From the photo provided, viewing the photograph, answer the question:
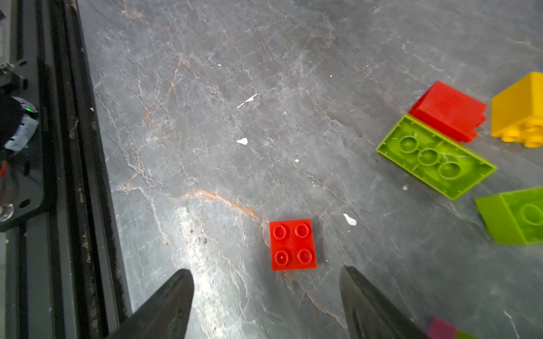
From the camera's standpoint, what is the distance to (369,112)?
18.5 cm

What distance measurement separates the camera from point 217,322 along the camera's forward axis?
5.63 inches

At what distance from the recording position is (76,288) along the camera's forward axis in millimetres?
158

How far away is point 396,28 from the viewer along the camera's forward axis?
21.3 centimetres

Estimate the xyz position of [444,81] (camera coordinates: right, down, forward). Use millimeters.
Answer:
(177, -80, 187)

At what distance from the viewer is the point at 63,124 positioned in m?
0.215

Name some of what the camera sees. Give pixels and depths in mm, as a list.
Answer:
- black rail (58, 176): 191 mm
- small red square brick (292, 244): 138 mm

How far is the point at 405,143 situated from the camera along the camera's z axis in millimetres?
151

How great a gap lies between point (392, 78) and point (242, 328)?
0.824ft

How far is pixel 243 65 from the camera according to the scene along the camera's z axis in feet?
0.713

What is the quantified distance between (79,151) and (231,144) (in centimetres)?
17.0

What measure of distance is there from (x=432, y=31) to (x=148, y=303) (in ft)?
1.063

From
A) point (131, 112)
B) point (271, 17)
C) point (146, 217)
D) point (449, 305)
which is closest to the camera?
point (449, 305)

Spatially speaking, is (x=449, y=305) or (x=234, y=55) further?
(x=234, y=55)

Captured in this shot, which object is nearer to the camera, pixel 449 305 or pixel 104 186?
pixel 449 305

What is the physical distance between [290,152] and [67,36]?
34.8cm

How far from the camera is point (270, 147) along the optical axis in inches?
7.21

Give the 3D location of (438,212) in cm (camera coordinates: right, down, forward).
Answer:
(13.9, 3.3, 15.3)
